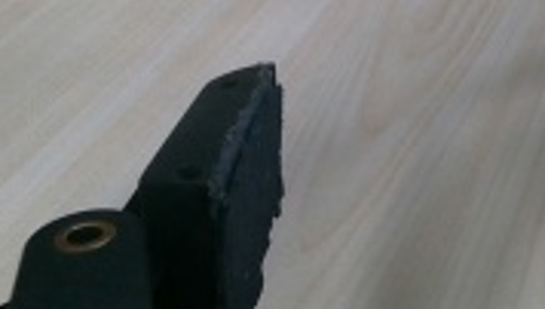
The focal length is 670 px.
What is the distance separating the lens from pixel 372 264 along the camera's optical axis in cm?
18.0

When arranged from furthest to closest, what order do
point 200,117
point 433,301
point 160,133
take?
point 160,133, point 433,301, point 200,117

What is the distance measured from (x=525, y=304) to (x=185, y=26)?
0.458 feet

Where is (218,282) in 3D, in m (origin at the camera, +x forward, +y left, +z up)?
(0.078, 0.006, -0.014)

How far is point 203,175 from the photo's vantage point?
7.7 centimetres

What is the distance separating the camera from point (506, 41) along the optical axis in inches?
9.05

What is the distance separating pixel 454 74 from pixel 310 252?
8.2 cm

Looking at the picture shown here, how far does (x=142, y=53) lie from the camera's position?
0.22m

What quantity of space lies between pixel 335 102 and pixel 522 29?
81mm

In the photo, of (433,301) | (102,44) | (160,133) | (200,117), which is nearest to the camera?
(200,117)

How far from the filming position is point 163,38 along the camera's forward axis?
0.744 ft

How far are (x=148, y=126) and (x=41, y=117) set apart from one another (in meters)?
0.03

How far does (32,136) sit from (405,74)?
0.12 metres

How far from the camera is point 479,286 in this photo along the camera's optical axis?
0.578ft

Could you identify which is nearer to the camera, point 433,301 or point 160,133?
point 433,301

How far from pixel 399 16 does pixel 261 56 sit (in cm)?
5.4

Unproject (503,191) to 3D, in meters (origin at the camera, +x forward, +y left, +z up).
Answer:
(0.193, -0.069, -0.011)

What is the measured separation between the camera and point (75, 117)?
0.681 ft

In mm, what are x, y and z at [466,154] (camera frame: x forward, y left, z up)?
(201, -60, 0)

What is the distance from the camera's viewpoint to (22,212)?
0.19 metres

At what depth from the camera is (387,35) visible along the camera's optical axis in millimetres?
230

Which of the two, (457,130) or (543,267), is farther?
(457,130)
